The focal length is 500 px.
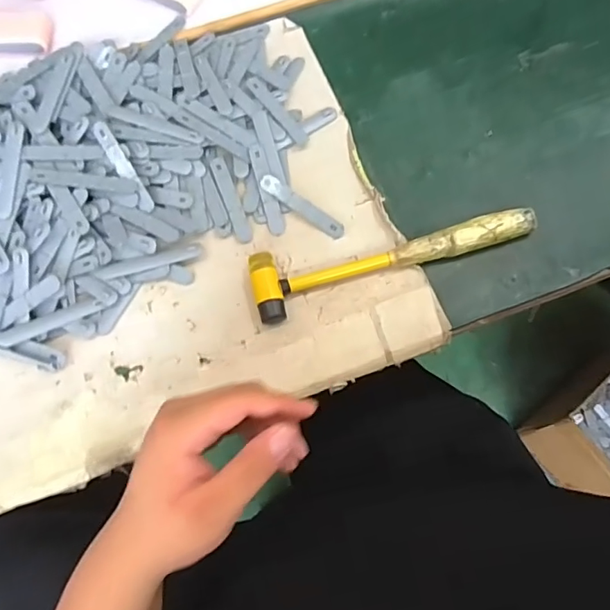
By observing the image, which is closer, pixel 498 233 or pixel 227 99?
pixel 498 233

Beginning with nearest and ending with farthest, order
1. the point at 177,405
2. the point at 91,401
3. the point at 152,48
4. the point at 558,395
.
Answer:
1. the point at 177,405
2. the point at 91,401
3. the point at 152,48
4. the point at 558,395

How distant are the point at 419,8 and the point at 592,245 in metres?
0.335

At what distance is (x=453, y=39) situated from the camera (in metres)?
0.559

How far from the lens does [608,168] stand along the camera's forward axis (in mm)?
490

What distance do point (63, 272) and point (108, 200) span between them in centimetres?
7.9

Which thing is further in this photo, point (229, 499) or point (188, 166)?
point (188, 166)

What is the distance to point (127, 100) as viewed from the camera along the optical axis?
49.7 cm

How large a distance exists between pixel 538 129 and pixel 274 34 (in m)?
0.304

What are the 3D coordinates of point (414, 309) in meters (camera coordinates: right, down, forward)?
(0.099, 0.004, 0.452)

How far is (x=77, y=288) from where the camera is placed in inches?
18.07

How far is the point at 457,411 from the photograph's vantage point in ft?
1.996

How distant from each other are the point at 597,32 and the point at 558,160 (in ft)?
0.623

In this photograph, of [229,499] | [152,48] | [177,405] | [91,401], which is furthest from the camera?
[152,48]

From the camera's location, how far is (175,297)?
0.463 metres

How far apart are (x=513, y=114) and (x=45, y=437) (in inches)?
21.59

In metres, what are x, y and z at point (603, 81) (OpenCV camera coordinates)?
(0.320, -0.240, 0.536)

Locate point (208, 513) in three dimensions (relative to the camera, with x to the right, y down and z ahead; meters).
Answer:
(-0.055, 0.118, 0.282)

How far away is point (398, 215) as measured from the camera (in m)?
0.482

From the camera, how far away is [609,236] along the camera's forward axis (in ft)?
1.546

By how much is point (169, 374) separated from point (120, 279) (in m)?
0.100

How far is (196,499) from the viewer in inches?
11.07

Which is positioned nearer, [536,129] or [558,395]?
[536,129]
